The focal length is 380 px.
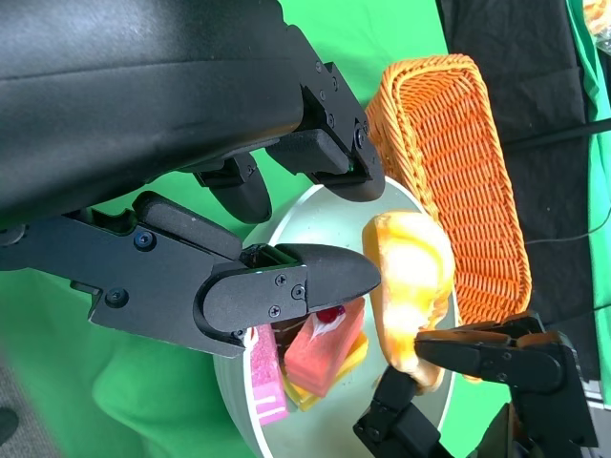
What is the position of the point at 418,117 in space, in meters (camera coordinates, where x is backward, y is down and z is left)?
(-0.454, -0.137, -0.130)

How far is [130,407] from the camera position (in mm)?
224

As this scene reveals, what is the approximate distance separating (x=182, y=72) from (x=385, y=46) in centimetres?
42.0

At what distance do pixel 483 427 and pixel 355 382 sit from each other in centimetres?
31.4

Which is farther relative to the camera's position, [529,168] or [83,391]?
[529,168]

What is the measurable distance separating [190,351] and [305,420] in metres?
0.102

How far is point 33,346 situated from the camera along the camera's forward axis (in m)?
0.197

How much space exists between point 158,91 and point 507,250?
45.4cm

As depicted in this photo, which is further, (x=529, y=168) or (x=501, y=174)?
(x=529, y=168)

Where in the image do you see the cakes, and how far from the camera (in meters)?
[320,348], 0.275 meters

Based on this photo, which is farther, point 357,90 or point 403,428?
point 357,90

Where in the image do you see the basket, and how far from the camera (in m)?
[459,172], 0.449 m

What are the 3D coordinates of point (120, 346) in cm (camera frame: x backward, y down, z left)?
(-22.4, 7.1, 11.6)

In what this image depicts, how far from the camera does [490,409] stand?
1.739 ft

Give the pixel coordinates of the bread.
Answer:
[410, 276]

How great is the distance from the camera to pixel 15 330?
0.634 ft

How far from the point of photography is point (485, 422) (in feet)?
1.698

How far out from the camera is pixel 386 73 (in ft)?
1.093

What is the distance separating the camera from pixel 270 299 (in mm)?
110

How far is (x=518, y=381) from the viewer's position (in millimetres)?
180
